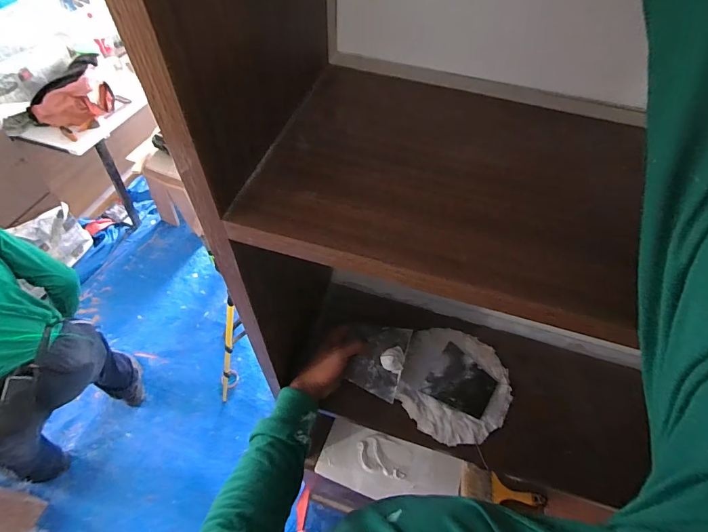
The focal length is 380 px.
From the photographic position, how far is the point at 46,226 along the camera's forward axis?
198.2 cm

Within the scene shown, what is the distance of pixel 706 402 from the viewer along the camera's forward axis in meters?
0.178

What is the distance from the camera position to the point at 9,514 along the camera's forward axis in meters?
1.460

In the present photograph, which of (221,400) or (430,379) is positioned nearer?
(430,379)

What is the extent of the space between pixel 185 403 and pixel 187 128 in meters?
1.953

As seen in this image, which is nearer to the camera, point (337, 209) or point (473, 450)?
point (337, 209)

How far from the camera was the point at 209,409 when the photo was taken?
188.4 centimetres

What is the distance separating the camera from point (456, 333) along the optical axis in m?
0.660

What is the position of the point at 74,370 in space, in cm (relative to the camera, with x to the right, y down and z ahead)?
(-85.8, 31.9, 117.7)

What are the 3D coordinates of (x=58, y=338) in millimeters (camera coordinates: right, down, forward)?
(-873, 215, 1135)

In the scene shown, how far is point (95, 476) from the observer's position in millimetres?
1674

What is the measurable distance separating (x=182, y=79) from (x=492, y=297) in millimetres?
215

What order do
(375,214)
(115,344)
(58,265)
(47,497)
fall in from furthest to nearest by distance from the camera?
(115,344)
(47,497)
(58,265)
(375,214)

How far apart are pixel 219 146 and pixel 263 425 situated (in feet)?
1.300

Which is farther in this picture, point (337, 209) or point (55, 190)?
point (55, 190)

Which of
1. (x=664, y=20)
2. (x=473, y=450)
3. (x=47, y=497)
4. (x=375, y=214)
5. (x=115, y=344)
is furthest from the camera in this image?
(x=115, y=344)

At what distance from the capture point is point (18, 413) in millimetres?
1025

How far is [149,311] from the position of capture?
213.0 centimetres

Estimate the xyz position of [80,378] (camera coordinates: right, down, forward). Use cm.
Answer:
(-86.2, 35.6, 121.2)

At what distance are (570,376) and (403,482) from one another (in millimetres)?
636

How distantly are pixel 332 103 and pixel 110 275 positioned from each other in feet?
8.139

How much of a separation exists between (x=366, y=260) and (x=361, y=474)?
0.959 m

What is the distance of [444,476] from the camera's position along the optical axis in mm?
1044
